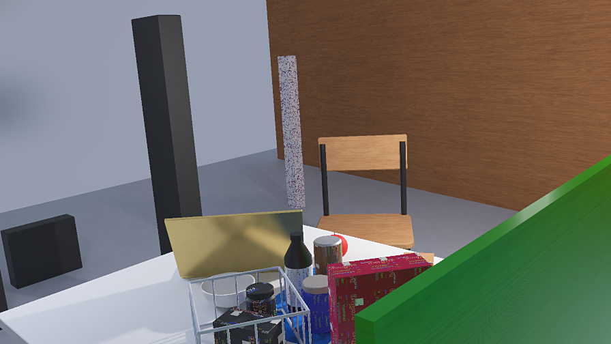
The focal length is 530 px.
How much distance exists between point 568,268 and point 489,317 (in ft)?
0.90

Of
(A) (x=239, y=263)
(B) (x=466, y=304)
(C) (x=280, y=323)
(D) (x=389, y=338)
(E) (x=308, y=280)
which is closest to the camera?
(D) (x=389, y=338)

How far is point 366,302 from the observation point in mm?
936

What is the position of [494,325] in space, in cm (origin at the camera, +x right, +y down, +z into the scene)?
(22.3, 18.1, 62.8)

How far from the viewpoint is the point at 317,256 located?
1373 millimetres

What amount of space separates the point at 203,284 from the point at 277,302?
0.19 m

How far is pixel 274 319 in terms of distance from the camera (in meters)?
0.99

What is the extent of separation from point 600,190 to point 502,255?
38.6 cm

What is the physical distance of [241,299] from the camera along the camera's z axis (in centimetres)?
126.9

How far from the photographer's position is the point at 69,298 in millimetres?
1395

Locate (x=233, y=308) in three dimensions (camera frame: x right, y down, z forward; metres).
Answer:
(-0.151, 0.287, 1.120)

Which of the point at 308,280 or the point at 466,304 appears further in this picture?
the point at 308,280

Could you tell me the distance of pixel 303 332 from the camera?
106.7cm

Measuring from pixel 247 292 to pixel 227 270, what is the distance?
36.0 cm

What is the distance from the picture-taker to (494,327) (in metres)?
0.63

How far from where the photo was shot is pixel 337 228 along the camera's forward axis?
245.2cm

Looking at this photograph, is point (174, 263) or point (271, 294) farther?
point (174, 263)
